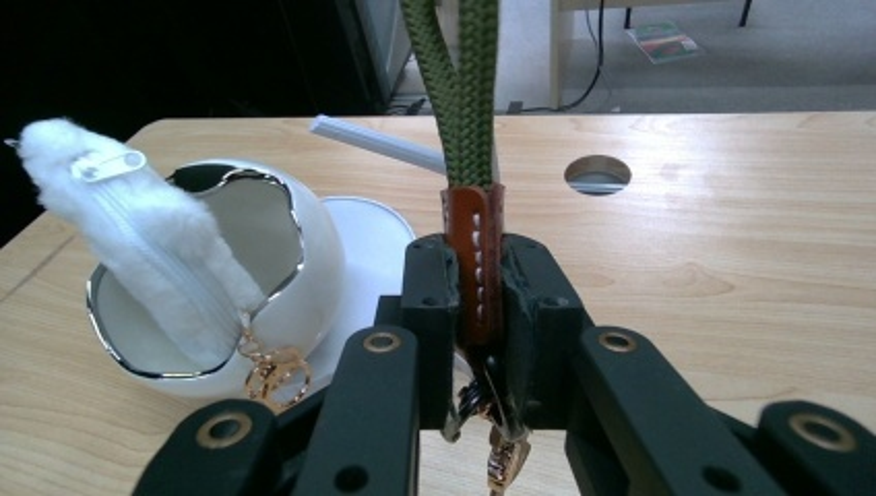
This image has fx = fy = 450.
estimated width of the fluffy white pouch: 1.5 in
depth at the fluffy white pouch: 6.5 in
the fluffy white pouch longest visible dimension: 4.5 in
